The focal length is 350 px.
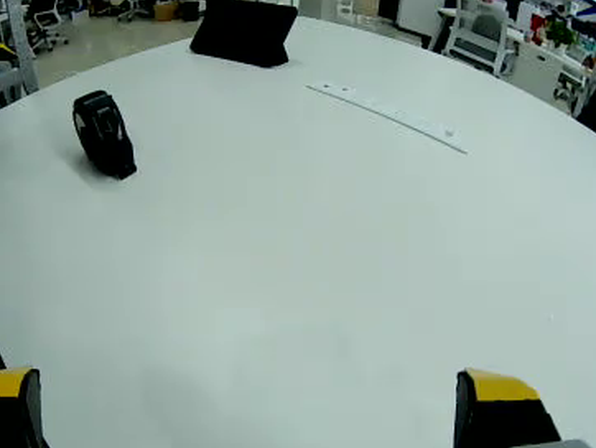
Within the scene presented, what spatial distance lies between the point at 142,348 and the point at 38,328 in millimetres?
95

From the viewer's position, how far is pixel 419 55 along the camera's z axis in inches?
34.49

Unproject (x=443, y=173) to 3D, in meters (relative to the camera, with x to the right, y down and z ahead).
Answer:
(0.195, -0.064, 0.433)

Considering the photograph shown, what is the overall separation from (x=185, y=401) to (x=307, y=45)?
0.828 meters

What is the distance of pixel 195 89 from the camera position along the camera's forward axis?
54.7 cm

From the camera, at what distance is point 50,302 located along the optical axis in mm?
235

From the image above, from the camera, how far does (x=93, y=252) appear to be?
0.280 metres

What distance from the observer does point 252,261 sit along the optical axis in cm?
29.9

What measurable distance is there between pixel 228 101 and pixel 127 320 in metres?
0.390

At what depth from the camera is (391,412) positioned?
0.706ft

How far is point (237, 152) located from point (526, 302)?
0.370 m

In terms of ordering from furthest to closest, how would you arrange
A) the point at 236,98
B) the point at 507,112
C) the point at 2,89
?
the point at 2,89, the point at 507,112, the point at 236,98

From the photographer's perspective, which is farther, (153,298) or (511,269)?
(511,269)

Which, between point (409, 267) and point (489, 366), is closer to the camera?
point (489, 366)

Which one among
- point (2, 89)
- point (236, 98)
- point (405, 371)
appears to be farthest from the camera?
point (2, 89)

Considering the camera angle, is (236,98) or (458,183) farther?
(236,98)

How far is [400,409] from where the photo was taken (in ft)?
0.711

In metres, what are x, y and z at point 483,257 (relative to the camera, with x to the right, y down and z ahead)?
(0.197, 0.036, 0.332)

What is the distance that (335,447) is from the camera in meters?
0.194

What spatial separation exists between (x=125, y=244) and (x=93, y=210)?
0.069 metres

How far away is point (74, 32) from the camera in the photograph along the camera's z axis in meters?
3.765

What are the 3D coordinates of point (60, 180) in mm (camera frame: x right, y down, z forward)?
(-283, -52, 347)

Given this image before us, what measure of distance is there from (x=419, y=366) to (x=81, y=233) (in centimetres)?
32.5
